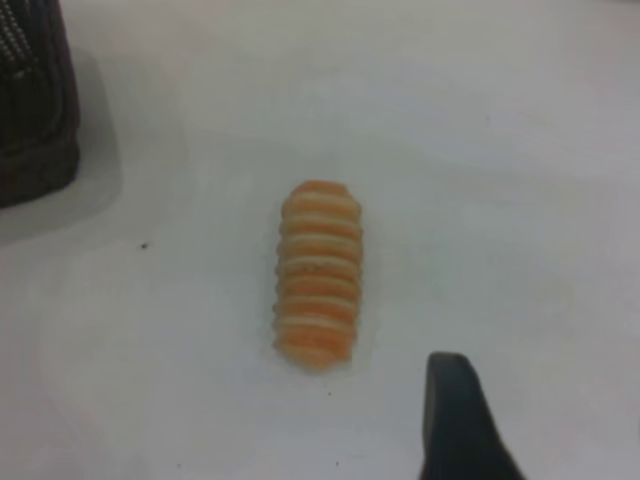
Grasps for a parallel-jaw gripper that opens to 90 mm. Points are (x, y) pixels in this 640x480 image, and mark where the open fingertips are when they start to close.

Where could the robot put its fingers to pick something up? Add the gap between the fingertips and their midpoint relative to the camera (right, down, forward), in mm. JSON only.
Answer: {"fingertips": [[262, 271], [375, 277]], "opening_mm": 85, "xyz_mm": [3, 22, 459]}

